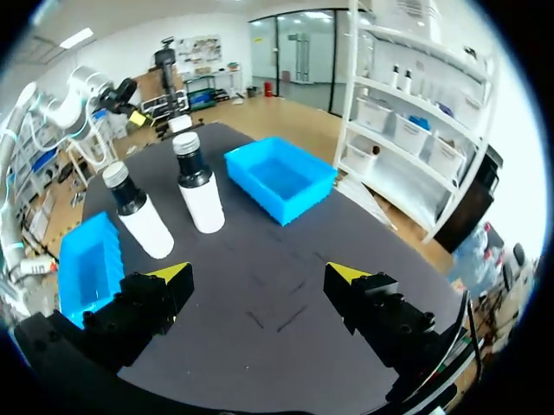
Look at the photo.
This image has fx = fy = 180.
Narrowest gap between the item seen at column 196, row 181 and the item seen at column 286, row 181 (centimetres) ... 7.7
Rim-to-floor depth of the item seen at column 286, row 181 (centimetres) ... 6.7
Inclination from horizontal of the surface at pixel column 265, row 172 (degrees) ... 2
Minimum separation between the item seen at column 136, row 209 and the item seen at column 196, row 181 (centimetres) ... 5.0
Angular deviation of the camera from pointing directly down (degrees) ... 43
